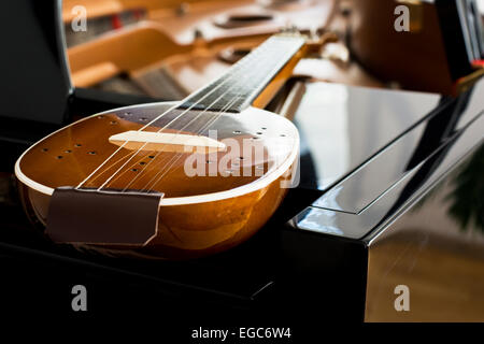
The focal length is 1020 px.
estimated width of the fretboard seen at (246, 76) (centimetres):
5
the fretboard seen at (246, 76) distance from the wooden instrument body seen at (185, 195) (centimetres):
36
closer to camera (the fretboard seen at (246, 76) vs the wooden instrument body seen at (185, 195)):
wooden instrument body
